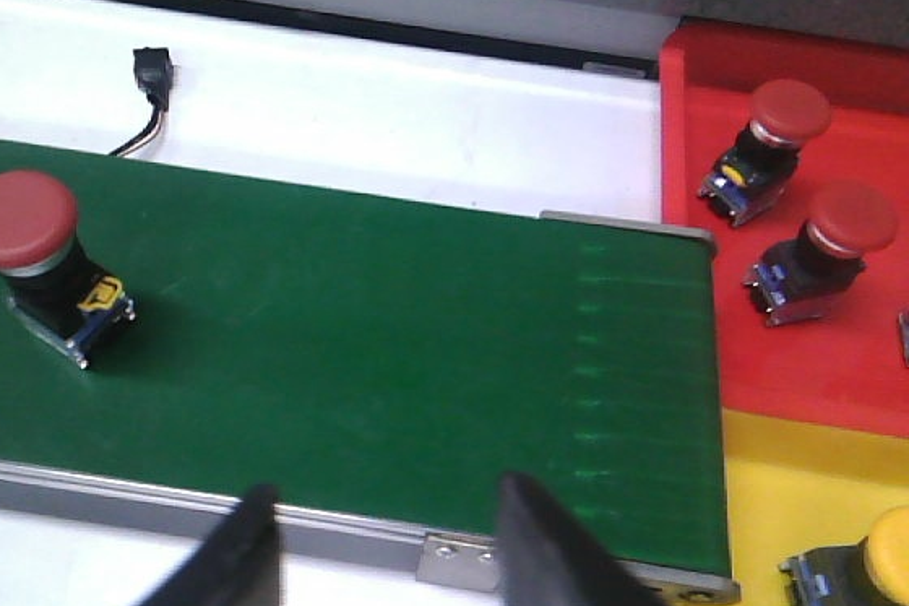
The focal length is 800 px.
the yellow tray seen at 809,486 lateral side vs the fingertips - right
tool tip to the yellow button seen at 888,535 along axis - 14 cm
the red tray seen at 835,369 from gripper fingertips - 36 cm
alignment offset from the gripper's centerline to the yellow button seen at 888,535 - 17 cm right, then 10 cm down
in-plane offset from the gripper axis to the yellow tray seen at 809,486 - 19 cm right, then 13 cm down
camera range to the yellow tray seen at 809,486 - 37 cm
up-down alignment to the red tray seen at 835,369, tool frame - 9 cm down
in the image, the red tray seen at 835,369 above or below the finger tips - above
